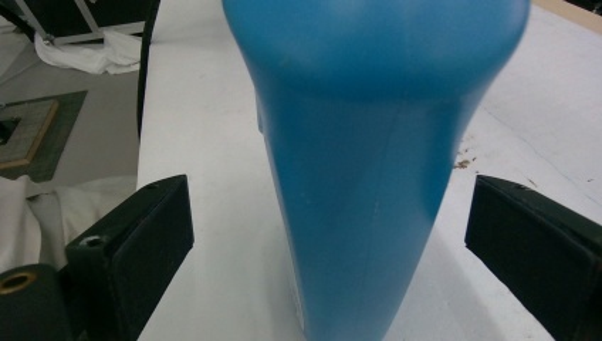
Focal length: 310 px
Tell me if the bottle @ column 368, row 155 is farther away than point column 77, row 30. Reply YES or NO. NO
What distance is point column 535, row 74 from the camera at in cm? About 30 cm
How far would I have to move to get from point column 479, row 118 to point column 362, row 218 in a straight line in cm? About 25 cm
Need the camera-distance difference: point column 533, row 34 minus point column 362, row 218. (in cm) About 29 cm
